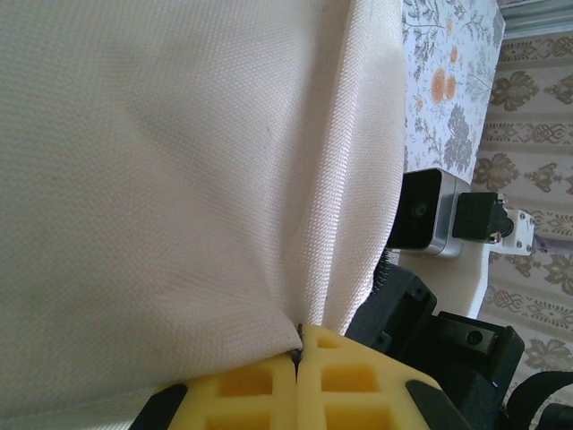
Estimate how far the point at x=415, y=289 lies from the point at x=96, y=286 in the physical scene. 0.107 m.
I wonder if the point at x=448, y=170 is further away from the camera than the point at x=415, y=289. Yep.
Can you measure the point at x=409, y=278 to the point at x=537, y=349? 0.574 m.
How far away does the point at x=338, y=351 sit from the point where this was shot? 0.074 m.
